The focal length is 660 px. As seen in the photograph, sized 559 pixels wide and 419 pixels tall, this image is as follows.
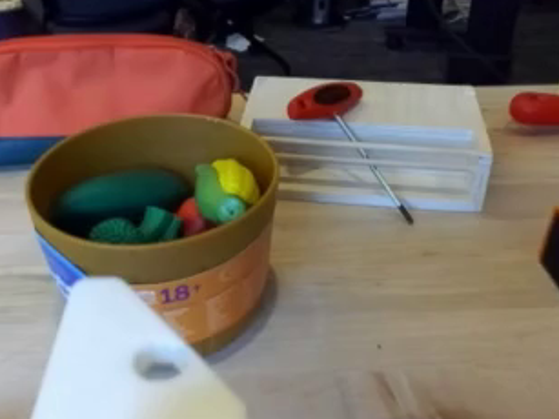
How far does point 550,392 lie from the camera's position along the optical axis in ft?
1.222

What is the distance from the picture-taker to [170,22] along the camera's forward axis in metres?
2.269

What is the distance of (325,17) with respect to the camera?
11.128 feet

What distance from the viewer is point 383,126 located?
0.511 m

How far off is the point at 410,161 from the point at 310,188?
7.8 centimetres

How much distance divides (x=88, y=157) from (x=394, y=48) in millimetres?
2838

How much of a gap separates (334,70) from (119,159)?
255.7cm

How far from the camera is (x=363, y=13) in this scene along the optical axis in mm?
3472

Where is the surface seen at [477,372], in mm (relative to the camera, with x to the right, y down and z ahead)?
(111, 91, 383)

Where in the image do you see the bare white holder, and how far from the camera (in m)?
(437, 126), 0.511 m

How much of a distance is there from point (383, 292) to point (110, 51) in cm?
29.8

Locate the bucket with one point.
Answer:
(150, 228)

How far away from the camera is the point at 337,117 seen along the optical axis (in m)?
0.509

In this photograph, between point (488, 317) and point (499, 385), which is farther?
point (488, 317)

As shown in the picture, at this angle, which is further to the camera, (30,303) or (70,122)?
(70,122)

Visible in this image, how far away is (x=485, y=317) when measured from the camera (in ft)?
1.373

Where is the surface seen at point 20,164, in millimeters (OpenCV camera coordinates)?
(-225, -39, 564)

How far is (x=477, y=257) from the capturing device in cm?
46.7
